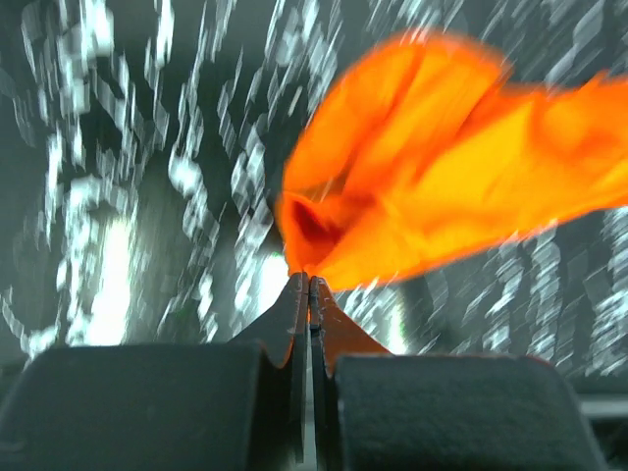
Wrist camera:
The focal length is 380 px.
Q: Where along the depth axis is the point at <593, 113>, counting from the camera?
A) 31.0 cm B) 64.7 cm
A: A
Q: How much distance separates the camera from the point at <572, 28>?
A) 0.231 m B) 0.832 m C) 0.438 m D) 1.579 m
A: C
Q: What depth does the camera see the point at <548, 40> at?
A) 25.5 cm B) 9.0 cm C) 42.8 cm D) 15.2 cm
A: C
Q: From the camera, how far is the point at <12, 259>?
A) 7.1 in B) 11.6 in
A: B
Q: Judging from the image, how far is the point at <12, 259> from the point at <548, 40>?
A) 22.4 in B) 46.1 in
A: A
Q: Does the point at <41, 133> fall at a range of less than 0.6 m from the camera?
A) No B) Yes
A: B
